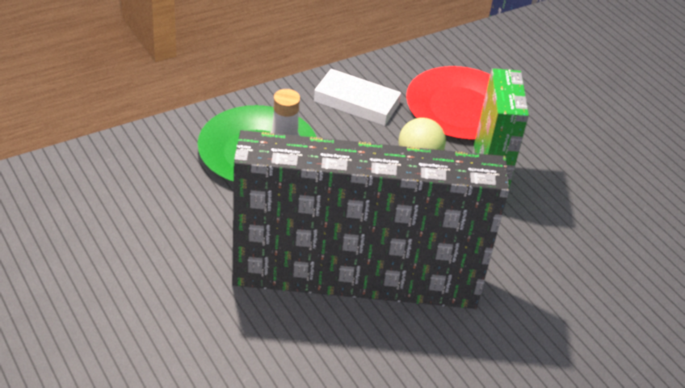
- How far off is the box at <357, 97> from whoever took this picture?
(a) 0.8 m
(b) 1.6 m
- b
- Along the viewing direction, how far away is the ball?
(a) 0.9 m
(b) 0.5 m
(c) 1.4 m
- c
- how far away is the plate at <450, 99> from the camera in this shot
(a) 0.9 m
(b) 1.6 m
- b
